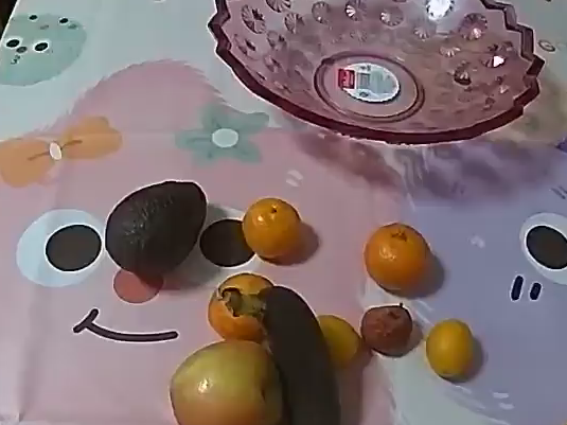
Operator: To bring the empty pink plastic bowl at (375,50) to the middle of the view, should the viewport pan left or right?
Options: left | right
Robot: right
Operator: Is the dark avocado at (155,227)'s pixel column index in the image lower than the blackened banana at (303,410)'s?
Options: yes | no
Robot: yes
